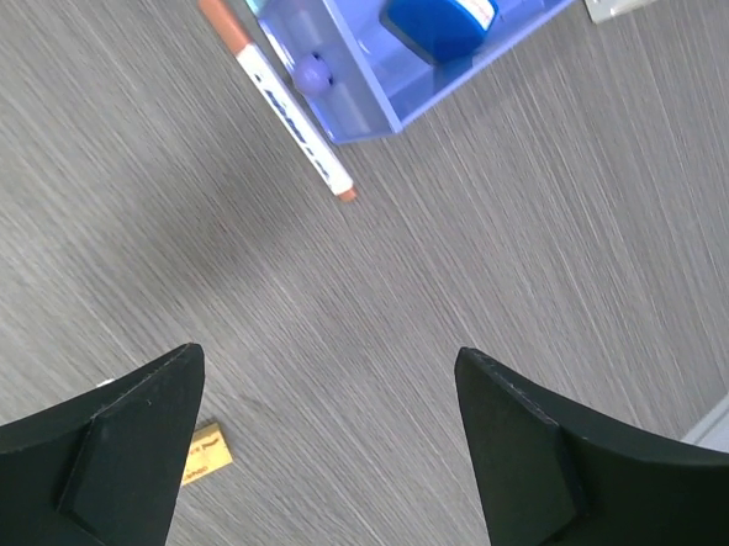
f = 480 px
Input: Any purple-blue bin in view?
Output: Yes
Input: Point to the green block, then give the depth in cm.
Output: The camera can't see the green block from here.
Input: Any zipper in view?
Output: No
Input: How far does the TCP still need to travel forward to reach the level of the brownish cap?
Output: Close to 16.6 centimetres.
